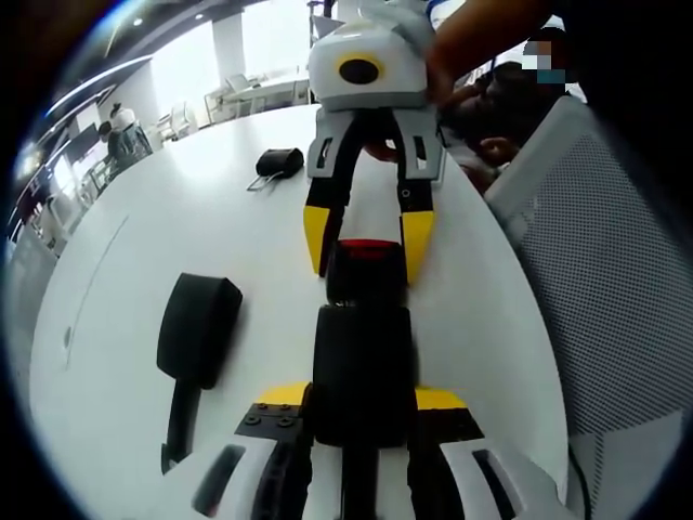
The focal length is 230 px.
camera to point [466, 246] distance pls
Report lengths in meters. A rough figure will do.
0.19 m
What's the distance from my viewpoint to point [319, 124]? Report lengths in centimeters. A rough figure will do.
15 cm
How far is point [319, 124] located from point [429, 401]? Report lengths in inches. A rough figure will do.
8 in
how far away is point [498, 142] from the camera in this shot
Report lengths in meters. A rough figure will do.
0.45 m
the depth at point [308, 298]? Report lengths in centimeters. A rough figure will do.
16 cm
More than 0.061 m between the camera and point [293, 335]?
Yes
